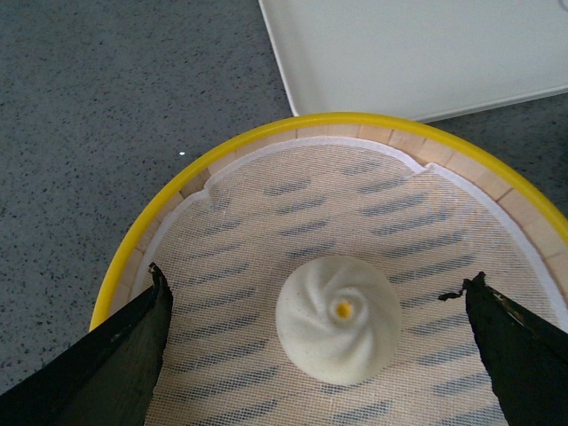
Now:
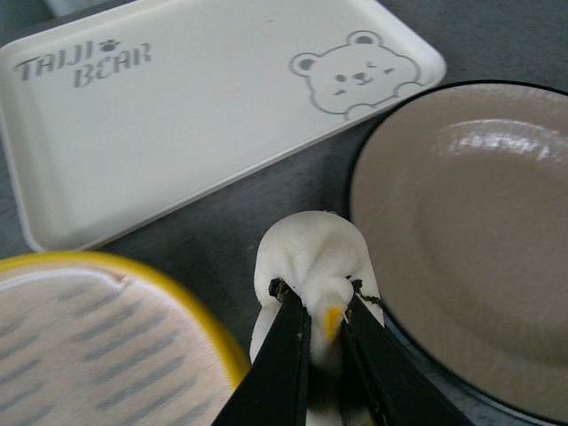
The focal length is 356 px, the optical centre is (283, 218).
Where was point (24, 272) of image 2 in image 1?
[338, 132]
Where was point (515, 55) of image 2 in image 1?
out of view
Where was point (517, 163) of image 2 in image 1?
out of view
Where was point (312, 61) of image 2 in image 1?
out of view
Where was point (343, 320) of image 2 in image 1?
moved
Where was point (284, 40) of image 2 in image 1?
out of view
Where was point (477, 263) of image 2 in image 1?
out of view
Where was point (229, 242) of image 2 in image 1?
hidden
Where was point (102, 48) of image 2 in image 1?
out of view
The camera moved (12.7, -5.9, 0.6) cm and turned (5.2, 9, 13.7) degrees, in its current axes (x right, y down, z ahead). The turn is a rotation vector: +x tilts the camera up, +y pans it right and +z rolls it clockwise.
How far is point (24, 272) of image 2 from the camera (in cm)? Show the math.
Same point in image 1: (338, 132)
Lens distortion: small
Without the rotation = (338, 132) rotated by (-5.2, -9, -13.7) degrees = (264, 162)
Parallax in x = 264 - 24 = 240 px
Pixels from centre = 264 - 283 = -19 px
Depth = (focal length * move right - pixels from centre * move ahead) / parallax = (356 * 12.7 - (-19) * 0.6) / 240 = (4521.2 - (-11.4)) / 240 = 4532.6 / 240 = 18.9 cm
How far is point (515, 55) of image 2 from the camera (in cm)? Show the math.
Same point in image 1: out of view, so can't triangulate
Depth by eye ~ 34.4 cm
